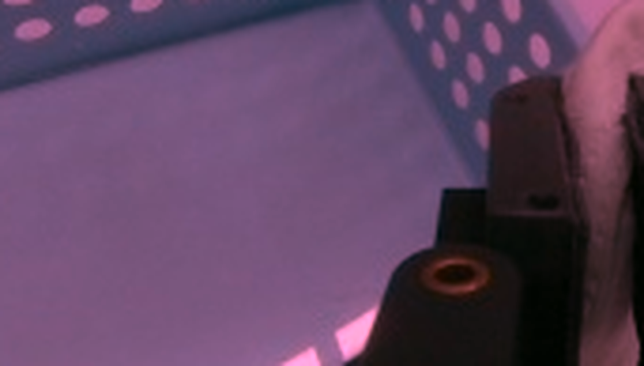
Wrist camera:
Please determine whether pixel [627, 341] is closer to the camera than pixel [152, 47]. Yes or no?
Yes.
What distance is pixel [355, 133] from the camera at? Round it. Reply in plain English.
Roughly 0.26 m.
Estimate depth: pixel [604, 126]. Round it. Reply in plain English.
The depth is 0.09 m.
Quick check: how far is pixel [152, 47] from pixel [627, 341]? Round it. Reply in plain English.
About 0.20 m, straight-line.
